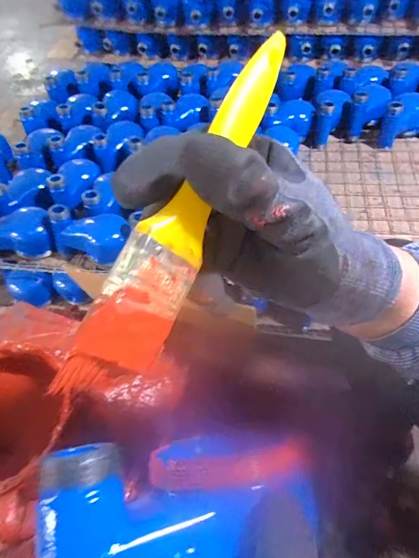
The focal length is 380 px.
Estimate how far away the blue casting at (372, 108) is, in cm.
87.5
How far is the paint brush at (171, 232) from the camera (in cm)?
16.4
